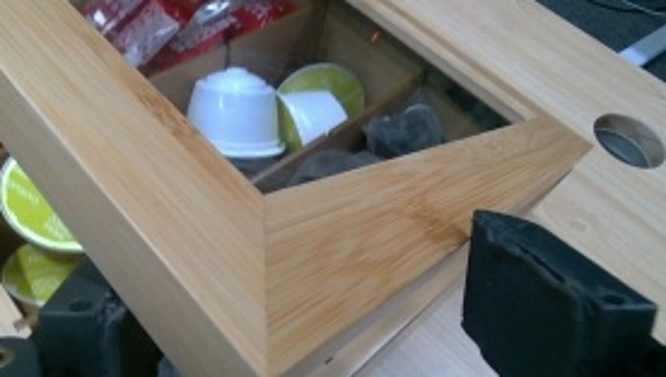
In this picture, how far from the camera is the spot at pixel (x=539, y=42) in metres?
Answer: around 0.44 m
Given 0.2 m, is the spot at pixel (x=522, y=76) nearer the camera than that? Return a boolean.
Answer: false
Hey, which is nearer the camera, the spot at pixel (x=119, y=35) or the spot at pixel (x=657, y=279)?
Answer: the spot at pixel (x=119, y=35)
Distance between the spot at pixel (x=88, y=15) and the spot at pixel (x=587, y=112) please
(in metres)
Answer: around 0.34 m
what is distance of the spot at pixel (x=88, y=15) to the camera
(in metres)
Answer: around 0.24 m
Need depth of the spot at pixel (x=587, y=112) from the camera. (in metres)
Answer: around 0.40 m
